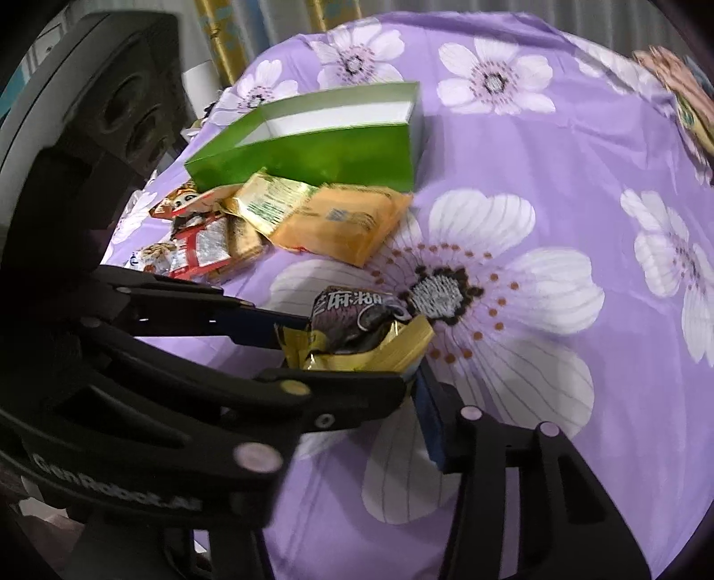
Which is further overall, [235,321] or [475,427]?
[235,321]

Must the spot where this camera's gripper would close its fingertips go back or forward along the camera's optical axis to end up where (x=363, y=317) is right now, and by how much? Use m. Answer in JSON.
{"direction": "back", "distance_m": 0.027}

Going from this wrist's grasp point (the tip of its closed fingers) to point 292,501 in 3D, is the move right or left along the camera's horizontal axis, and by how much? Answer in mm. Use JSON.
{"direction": "left", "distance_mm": 35}

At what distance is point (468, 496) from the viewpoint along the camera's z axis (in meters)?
0.047

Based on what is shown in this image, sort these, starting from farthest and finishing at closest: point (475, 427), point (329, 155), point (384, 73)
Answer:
point (384, 73), point (329, 155), point (475, 427)

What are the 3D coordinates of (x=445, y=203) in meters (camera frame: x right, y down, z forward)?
(0.076, -0.077, 0.224)

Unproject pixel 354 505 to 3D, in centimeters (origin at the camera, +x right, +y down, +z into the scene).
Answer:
(-0.2, 10.3, 10.3)

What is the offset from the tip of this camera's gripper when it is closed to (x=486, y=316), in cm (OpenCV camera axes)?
(7.6, -2.1, 2.4)

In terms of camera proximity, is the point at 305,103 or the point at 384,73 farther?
the point at 384,73

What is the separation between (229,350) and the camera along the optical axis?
6.72 inches

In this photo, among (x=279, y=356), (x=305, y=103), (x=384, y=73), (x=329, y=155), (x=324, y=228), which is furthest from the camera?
(x=384, y=73)

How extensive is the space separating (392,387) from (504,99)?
0.542 m

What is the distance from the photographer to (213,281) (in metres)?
0.212

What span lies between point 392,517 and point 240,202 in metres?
0.250

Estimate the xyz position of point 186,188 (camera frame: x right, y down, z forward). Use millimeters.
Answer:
(-218, -131, 280)

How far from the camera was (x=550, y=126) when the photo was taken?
0.296 metres

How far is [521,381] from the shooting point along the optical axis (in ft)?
0.409

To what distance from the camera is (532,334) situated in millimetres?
139

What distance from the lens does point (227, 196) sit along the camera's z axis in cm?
22.0

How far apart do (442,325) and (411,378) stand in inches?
2.45

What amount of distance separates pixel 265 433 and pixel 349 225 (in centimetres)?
15.3

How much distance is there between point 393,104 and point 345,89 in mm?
75

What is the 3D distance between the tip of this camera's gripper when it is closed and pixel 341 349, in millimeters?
35

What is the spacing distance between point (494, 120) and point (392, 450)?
1.443 feet

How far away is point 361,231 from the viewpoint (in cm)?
17.9

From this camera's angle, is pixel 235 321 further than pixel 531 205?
No

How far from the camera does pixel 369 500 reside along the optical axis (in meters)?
0.103
